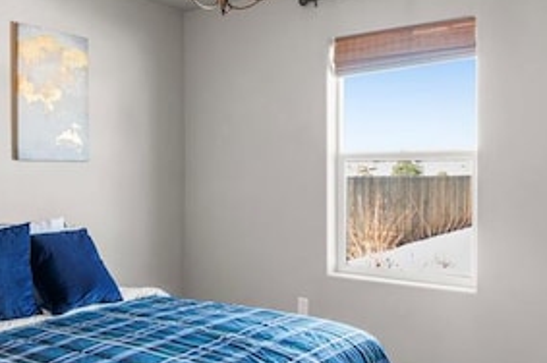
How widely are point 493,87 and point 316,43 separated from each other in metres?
1.19

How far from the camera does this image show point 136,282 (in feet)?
14.4

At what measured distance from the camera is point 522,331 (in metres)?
3.47

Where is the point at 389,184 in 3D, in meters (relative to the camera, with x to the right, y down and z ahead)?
(0.73, 0.02, 4.05)

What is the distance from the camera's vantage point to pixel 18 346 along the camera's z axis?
231 cm

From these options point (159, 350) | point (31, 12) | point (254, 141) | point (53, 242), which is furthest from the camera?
point (254, 141)

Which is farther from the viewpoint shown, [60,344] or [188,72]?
[188,72]

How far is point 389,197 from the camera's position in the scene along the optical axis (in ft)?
13.3

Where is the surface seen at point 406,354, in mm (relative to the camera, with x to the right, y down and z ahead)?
(790, 1041, 3831)

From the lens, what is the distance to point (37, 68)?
12.1 ft

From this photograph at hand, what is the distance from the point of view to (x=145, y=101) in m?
4.48

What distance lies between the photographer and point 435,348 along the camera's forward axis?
3.74m

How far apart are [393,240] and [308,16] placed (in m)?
1.58

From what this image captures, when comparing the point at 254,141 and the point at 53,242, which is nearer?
the point at 53,242

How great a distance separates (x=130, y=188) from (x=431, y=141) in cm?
204

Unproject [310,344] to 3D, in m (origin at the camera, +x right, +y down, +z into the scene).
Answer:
(0.13, 0.63, 2.42)

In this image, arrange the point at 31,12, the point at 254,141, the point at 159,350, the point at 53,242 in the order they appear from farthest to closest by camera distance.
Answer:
1. the point at 254,141
2. the point at 31,12
3. the point at 53,242
4. the point at 159,350

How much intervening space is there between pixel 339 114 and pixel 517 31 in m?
1.20

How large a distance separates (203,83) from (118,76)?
2.28ft

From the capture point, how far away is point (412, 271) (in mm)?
3960

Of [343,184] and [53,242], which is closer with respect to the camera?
[53,242]

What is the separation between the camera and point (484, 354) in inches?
141

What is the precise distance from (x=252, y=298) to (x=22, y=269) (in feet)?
6.56
